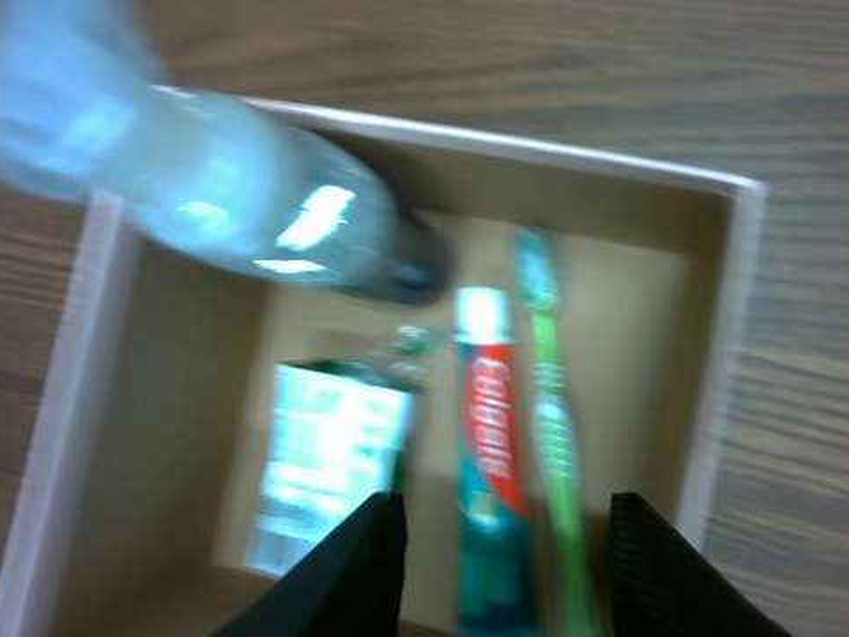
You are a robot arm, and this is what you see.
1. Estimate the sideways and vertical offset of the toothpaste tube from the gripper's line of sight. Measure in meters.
0.001 to the right, 0.132 down
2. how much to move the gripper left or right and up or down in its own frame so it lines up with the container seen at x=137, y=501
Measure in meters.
0.131 to the left, 0.076 down
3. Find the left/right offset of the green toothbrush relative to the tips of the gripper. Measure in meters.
0.026 to the right
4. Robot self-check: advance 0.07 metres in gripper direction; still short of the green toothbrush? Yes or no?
Yes
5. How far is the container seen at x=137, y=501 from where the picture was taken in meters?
0.207
